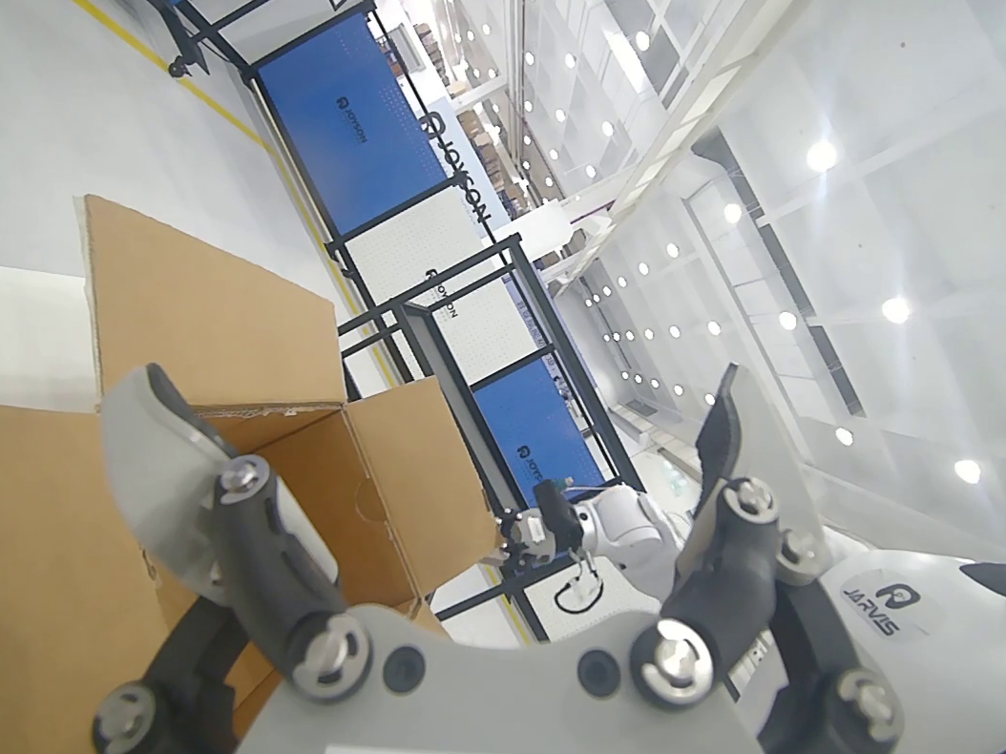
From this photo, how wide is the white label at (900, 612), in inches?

3.3

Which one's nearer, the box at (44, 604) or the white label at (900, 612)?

box

